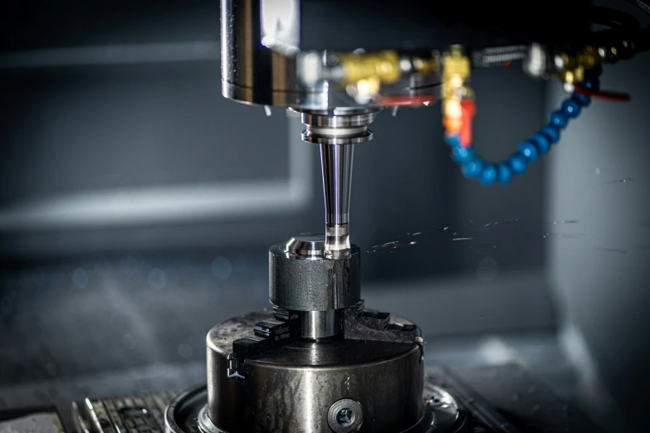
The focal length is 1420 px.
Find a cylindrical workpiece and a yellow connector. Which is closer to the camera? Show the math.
Cylindrical workpiece: pixel (312, 276), depth ≈ 128.5 cm
Yellow connector: pixel (454, 86), depth ≈ 111.9 cm
Compare the depths: 111.9 < 128.5
Answer: yellow connector
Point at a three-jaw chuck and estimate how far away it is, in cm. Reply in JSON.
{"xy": [315, 355], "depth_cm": 127.6}
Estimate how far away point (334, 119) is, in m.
1.244
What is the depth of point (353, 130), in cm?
125.5
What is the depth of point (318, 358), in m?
1.267
